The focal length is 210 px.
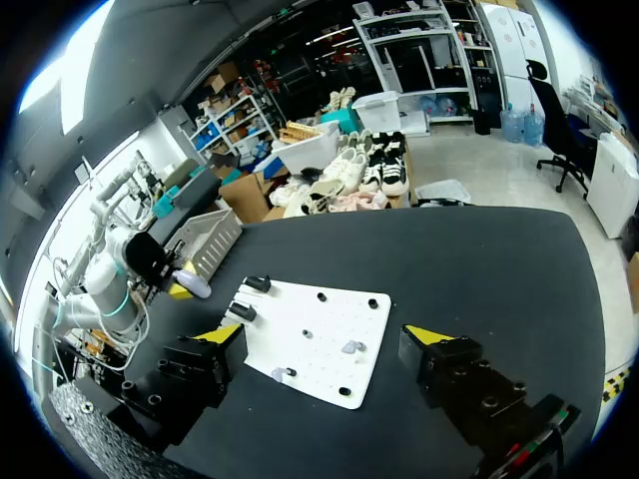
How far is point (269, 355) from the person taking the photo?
282mm

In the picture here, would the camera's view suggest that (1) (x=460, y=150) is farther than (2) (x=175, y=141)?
No

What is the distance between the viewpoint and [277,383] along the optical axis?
25.3 centimetres

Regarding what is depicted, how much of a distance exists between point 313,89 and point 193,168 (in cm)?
252.4

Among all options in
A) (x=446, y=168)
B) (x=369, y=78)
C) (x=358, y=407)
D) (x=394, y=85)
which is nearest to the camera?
(x=358, y=407)

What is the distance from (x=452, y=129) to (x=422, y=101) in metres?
0.568

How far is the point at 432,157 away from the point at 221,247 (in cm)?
213.0

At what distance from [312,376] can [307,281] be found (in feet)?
0.543

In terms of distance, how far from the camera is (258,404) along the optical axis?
0.238 meters

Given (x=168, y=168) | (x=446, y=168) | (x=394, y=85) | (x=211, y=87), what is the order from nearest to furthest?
1. (x=446, y=168)
2. (x=394, y=85)
3. (x=211, y=87)
4. (x=168, y=168)

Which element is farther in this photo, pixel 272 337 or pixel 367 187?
pixel 367 187

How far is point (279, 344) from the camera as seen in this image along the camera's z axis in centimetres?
28.9

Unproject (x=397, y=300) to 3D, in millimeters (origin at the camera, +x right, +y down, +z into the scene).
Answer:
(101, 69, 271)

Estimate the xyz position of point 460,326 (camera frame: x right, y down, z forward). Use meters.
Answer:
(0.168, 0.094, 0.207)

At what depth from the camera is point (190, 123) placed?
374.5cm

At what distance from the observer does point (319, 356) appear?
253mm

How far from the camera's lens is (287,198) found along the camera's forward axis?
42.00 inches

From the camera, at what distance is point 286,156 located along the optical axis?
4.031ft

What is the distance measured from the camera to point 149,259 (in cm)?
27.3

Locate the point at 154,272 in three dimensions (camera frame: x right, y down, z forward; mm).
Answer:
(-297, 39, 280)

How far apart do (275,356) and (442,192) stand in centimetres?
159.4

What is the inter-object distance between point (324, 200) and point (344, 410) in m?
0.763

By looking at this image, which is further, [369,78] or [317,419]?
[369,78]
